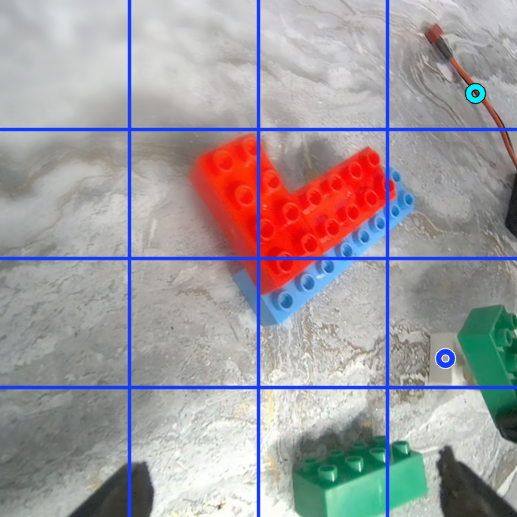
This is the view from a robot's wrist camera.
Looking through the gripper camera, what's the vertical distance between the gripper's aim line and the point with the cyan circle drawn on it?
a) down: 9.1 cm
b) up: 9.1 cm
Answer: b) up: 9.1 cm
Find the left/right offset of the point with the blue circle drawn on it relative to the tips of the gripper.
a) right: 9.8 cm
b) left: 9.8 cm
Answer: a) right: 9.8 cm
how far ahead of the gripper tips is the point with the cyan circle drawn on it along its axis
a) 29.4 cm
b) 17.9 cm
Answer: a) 29.4 cm
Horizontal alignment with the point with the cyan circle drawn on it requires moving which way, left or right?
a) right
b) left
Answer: a) right
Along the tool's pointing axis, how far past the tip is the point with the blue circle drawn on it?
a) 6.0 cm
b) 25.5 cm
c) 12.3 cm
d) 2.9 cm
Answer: c) 12.3 cm
